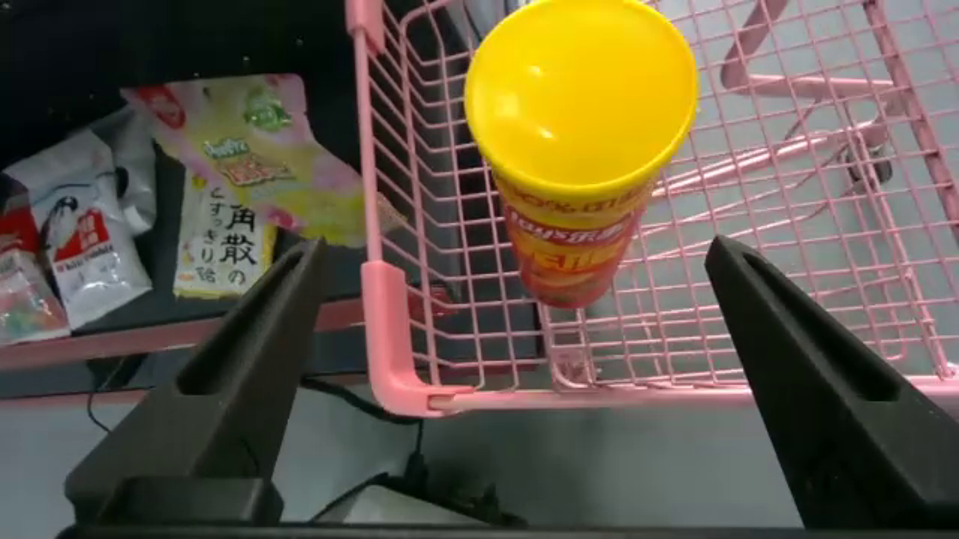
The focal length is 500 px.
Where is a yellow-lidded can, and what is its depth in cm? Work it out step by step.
Location: (580, 77)
Opposite edges: (466, 88), (654, 184)
Size in pixels = sqrt((654 - 466)^2 + (184 - 88)^2) = 211 px
True size ≈ 6.7 cm
Distance from the camera = focal length * true size / size in pixels = 500 * 6.7 / 211 = 15.9 cm
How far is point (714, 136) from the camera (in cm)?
89.3
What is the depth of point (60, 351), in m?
0.655
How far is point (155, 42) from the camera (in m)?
0.327
